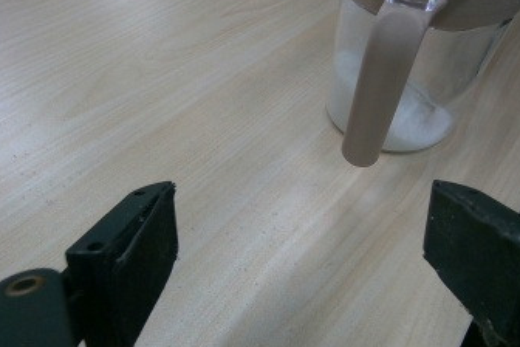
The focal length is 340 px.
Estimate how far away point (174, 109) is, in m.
0.22
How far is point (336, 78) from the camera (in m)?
0.19
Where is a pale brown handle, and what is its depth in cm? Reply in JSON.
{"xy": [401, 20], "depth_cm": 11.5}
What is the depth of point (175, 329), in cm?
13.6
